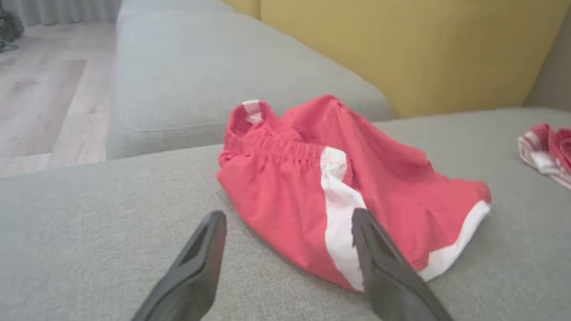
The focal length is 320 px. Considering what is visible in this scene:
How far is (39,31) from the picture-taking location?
8.882 feet

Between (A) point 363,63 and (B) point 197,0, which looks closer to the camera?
(A) point 363,63

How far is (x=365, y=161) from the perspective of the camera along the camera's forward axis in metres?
0.267

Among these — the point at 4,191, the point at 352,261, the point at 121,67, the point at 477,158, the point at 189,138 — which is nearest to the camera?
the point at 352,261

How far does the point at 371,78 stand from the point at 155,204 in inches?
26.58

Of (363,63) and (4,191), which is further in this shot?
(363,63)

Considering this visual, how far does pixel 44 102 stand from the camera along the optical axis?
142.4 cm

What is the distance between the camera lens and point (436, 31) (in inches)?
24.90

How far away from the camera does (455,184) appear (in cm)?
28.8

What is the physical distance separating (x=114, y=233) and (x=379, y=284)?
0.795ft

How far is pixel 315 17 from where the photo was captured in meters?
1.053

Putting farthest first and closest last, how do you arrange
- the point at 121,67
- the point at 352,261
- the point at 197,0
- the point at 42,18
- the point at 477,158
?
the point at 42,18 → the point at 197,0 → the point at 121,67 → the point at 477,158 → the point at 352,261

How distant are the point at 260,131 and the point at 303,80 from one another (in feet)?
1.334

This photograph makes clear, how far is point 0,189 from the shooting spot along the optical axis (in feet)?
1.009

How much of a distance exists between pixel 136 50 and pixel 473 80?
79.5cm

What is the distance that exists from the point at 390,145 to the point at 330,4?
0.786 meters

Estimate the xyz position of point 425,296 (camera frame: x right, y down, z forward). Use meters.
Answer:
(0.031, 0.030, 0.068)

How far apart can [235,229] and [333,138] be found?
11.9 cm

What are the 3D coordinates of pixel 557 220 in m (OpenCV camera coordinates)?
(0.252, 0.055, 0.285)

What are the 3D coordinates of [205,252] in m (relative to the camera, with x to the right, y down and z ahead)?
(-0.021, 0.024, 0.083)

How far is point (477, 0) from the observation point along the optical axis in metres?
0.579

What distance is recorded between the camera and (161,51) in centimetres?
80.9

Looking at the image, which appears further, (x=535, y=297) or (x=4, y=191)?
(x=4, y=191)
